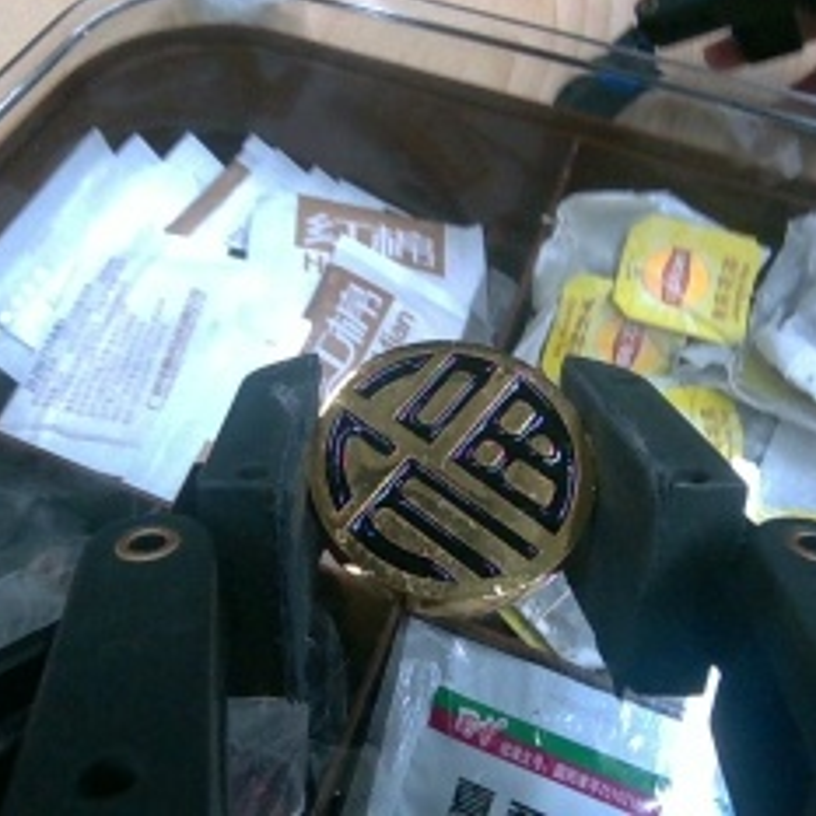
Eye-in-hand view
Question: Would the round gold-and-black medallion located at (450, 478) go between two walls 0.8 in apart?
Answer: No

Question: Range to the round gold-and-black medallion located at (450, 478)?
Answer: 3.6 in

